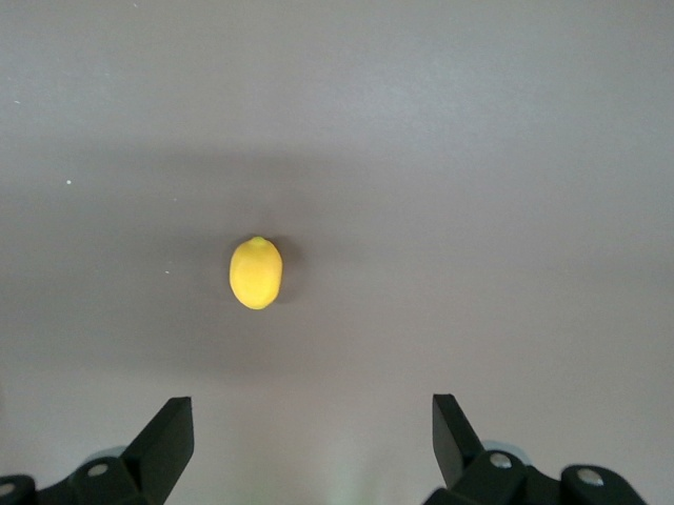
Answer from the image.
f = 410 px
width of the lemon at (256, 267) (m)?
It measures about 0.06 meters.

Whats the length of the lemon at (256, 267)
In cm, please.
Maybe 9 centimeters.

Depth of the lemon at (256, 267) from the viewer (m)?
About 0.48 meters.

